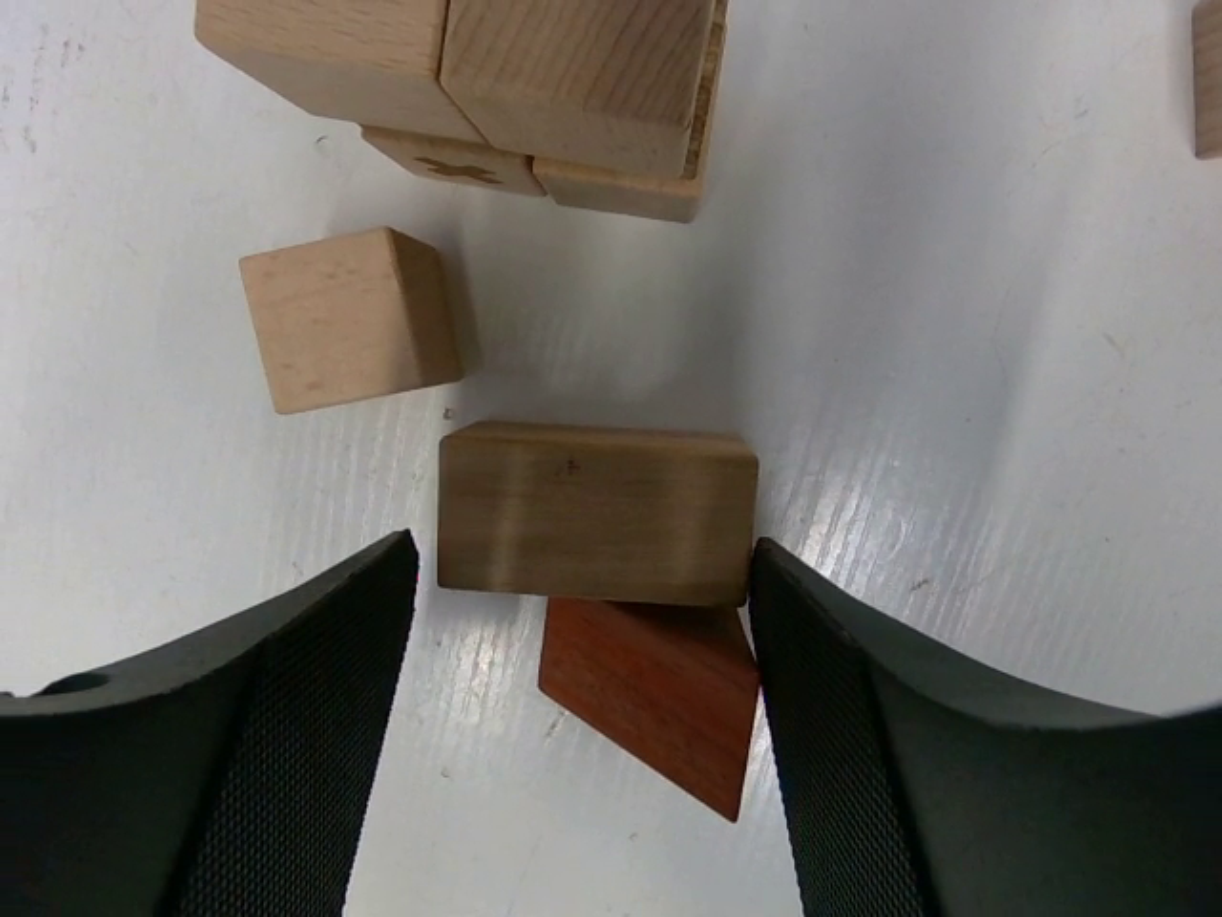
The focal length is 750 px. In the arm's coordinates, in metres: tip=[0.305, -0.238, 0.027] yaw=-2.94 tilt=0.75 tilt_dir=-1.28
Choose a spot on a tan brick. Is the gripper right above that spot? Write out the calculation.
Tan brick: pixel (596, 514)
Going straight down, the gripper lands at: (578, 552)
Offset right in the picture ≈ 0.005 m
Offset up in the picture ≈ 0.009 m
Picture right, in the arm's axes = (cos(yaw), sin(yaw)) = (cos(-2.94), sin(-2.94)) = (-0.980, -0.200)
Picture up, in the arm's axes = (-sin(yaw), cos(yaw)) = (0.200, -0.980)
Move = offset right × picture right + offset up × picture up = 0.005 × (-0.980, -0.200) + 0.009 × (0.200, -0.980) = (-0.003, -0.010) m
New position = tip + move = (0.305, -0.238) + (-0.003, -0.010) = (0.302, -0.248) m
Distance to move = √((-0.003)² + (-0.010)²) = 0.010 m
Lined up (within 0.02 m)? 0.010 < 0.02, so yes
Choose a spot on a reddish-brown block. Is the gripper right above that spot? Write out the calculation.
Reddish-brown block: pixel (650, 698)
Going straight down, the gripper lands at: (578, 552)
Offset right in the picture ≈ 0.016 m
Offset up in the picture ≈ -0.028 m
Picture right, in the arm's axes = (cos(yaw), sin(yaw)) = (cos(-2.94), sin(-2.94)) = (-0.980, -0.200)
Picture up, in the arm's axes = (-sin(yaw), cos(yaw)) = (0.200, -0.980)
Move = offset right × picture right + offset up × picture up = 0.016 × (-0.980, -0.200) + (-0.028) × (0.200, -0.980) = (-0.021, 0.024) m
New position = tip + move = (0.305, -0.238) + (-0.021, 0.024) = (0.284, -0.214) m
Distance to move = √((-0.021)² + 0.024²) = 0.032 m
Lined up (within 0.02 m)? 0.032 ≥ 0.02, so no
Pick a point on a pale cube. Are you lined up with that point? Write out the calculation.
Pale cube: pixel (352, 318)
Going straight down, the gripper lands at: (578, 552)
Offset right in the picture ≈ -0.041 m
Offset up in the picture ≈ 0.045 m
Picture right, in the arm's axes = (cos(yaw), sin(yaw)) = (cos(-2.94), sin(-2.94)) = (-0.980, -0.200)
Picture up, in the arm's axes = (-sin(yaw), cos(yaw)) = (0.200, -0.980)
Move = offset right × picture right + offset up × picture up = -0.041 × (-0.980, -0.200) + 0.045 × (0.200, -0.980) = (0.049, -0.036) m
New position = tip + move = (0.305, -0.238) + (0.049, -0.036) = (0.354, -0.274) m
Distance to move = √(0.049² + (-0.036)²) = 0.061 m
Lined up (within 0.02 m)? 0.061 ≥ 0.02, so no
